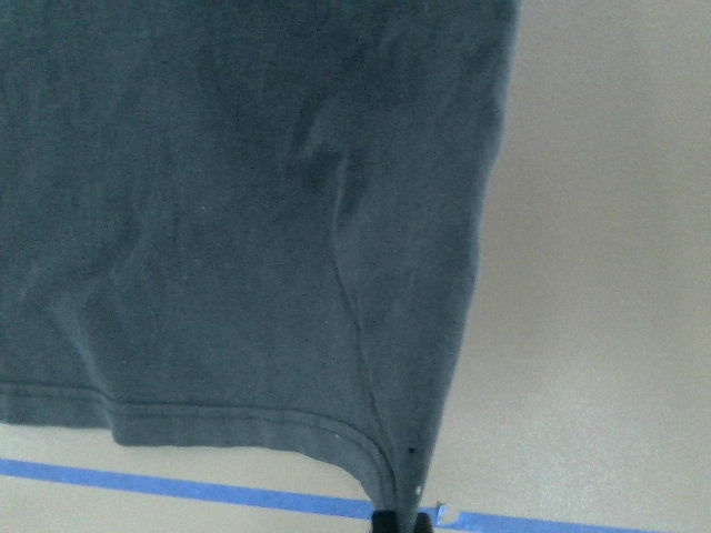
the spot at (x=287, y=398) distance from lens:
238 mm
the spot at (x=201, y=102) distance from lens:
219 mm
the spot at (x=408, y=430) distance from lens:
176 mm
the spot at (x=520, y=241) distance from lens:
210 mm
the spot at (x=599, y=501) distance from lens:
224 mm
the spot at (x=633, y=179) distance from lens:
198 mm
